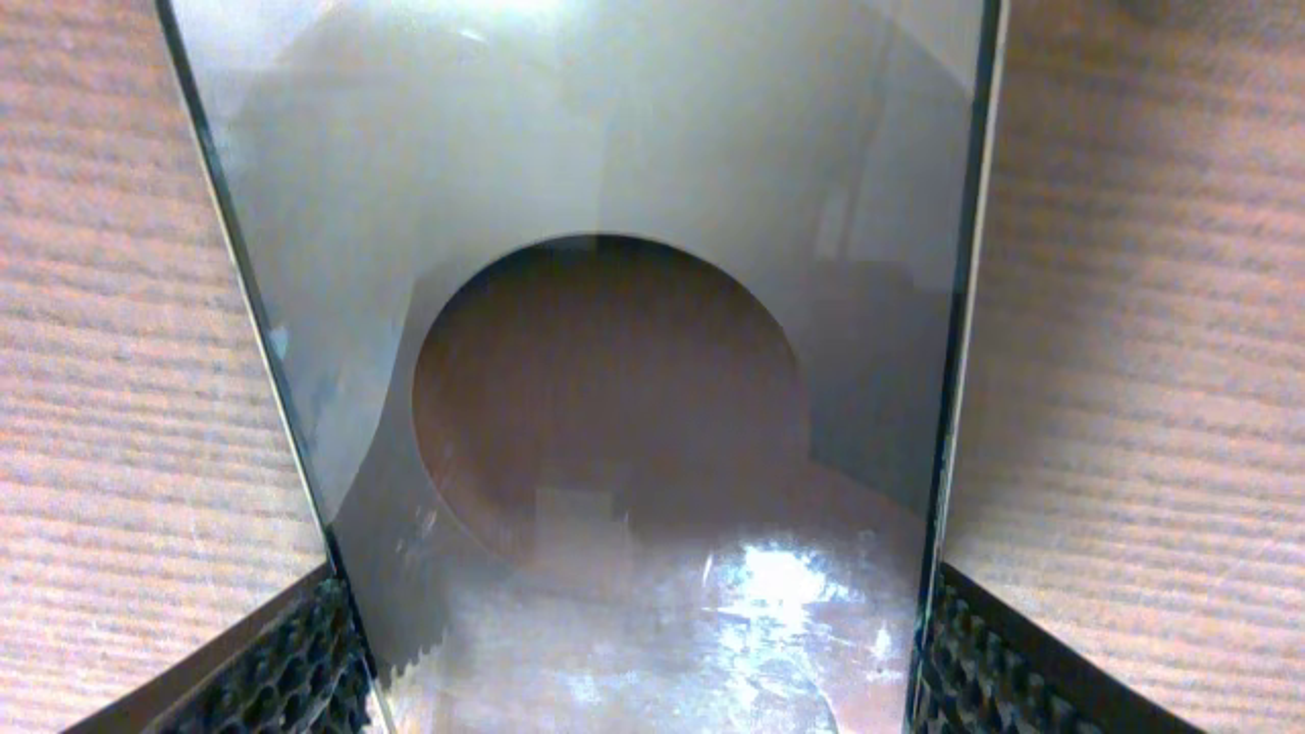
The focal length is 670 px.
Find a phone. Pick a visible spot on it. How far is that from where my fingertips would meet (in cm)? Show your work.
Where the fingertips would meet: at (650, 602), depth: about 9.5 cm
Phone: at (604, 213), depth: about 7.2 cm
Forward = object depth - fingertip depth = 7.2 - 9.5 = -2.3 cm
Right of the fingertips: about -0.5 cm
Down from the fingertips: about -5.1 cm
Total distance = sqrt(forward^2 + right^2 + down^2) = sqrt((-2.3)^2 + (-0.5)^2 + (-5.1)^2) = 5.6 cm
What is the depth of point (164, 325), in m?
0.083
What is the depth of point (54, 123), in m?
0.074
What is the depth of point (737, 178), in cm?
7.1
